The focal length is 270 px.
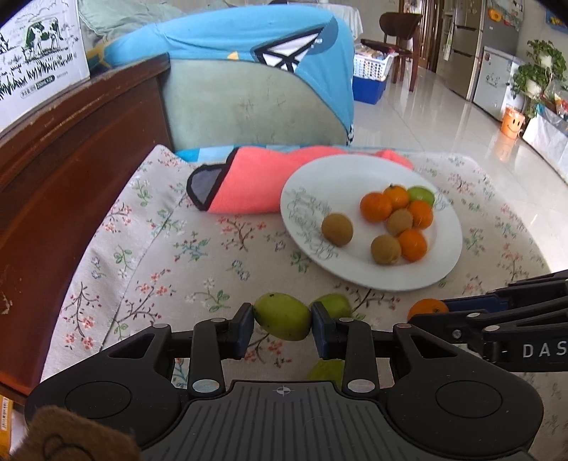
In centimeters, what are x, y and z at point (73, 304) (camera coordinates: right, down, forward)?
(-18.6, 5.2, 17.4)

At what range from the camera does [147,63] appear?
0.865 ft

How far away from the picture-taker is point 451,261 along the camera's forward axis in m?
0.223

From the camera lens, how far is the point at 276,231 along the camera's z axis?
271 mm

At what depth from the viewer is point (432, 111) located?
1608mm

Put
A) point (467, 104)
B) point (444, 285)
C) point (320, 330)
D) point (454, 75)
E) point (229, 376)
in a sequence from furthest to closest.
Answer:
point (454, 75) → point (467, 104) → point (444, 285) → point (229, 376) → point (320, 330)

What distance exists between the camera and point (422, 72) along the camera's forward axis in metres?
2.996

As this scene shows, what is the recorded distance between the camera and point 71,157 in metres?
0.187

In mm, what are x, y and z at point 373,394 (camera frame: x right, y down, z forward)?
(23, 38, 57)

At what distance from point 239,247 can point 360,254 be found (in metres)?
0.115

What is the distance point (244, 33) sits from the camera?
0.293 m

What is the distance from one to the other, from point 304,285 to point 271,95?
31.1 cm

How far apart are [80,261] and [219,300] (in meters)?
0.159

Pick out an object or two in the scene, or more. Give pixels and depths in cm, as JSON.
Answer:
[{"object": "dark wooden cabinet", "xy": [71, 170], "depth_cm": 19.1}, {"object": "white plate", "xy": [359, 269], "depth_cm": 22.1}, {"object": "flowered tablecloth", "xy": [159, 269], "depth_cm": 23.9}, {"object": "blue cushion", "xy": [248, 46], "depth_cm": 30.9}, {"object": "green fruit", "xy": [280, 315], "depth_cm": 13.4}, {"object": "pink cloth", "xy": [248, 184], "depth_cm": 28.7}]

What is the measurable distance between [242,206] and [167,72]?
29.4 centimetres

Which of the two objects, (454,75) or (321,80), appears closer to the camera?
(321,80)

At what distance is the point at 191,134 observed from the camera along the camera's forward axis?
1.387ft

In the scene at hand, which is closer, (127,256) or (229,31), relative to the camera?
(127,256)
